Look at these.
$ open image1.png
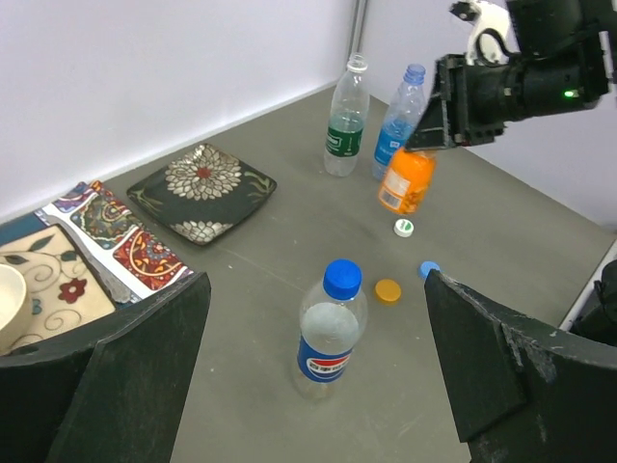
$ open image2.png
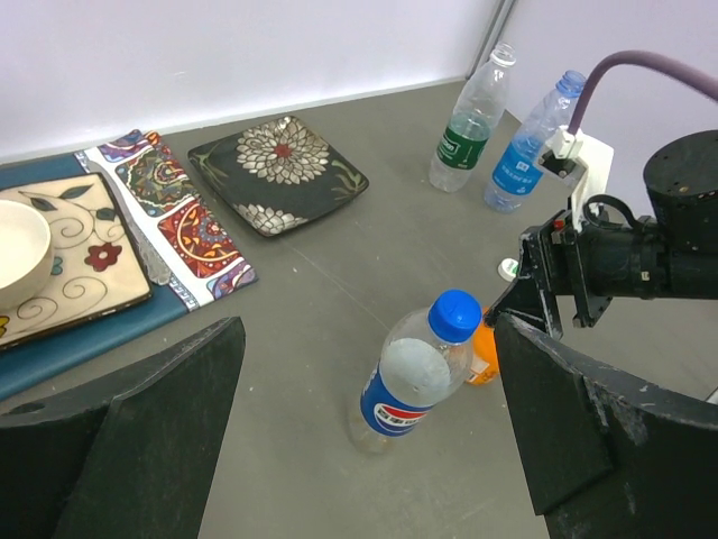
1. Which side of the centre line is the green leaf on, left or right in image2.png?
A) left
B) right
A)
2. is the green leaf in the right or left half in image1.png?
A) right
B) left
B)
